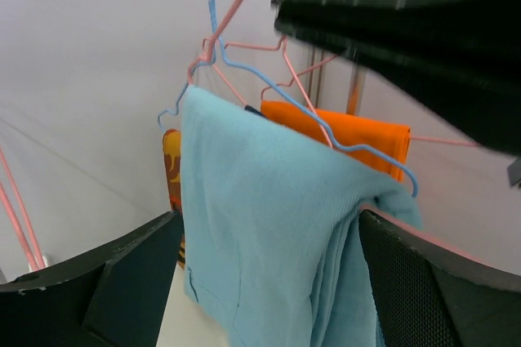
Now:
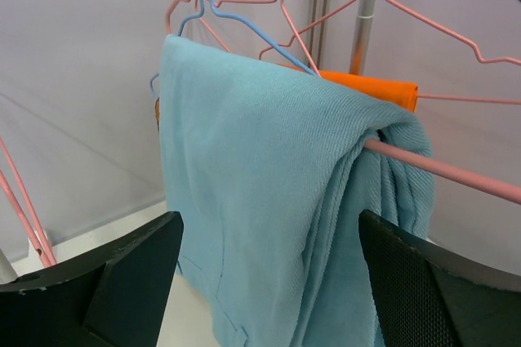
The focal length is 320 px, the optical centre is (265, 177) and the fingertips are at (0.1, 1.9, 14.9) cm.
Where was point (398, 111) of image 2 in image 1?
[388, 181]
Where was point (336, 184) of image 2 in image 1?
[336, 242]
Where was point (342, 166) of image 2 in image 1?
[340, 228]
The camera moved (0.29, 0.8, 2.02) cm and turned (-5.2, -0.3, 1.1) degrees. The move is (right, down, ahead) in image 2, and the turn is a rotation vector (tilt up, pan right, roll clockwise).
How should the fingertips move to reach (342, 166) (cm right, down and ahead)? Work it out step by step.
Match in image 1: (340, 228)
Lens distortion: too large to triangulate
Depth ≈ 14.0 cm
Right of the camera = (x − centre x) × depth / focal length = (342 − 265) × 14.0 / 320 = 3.4 cm
Down from the camera = (y − centre y) × depth / focal length = (166 − 177) × 14.0 / 320 = -0.5 cm
From the fingertips = (right, down, depth) − fingertips = (3.4, -0.5, 14.0) − (0.1, 1.9, 14.9) = (3.3, -2.4, -0.9) cm
If I closed now, would that point be between the fingertips? no
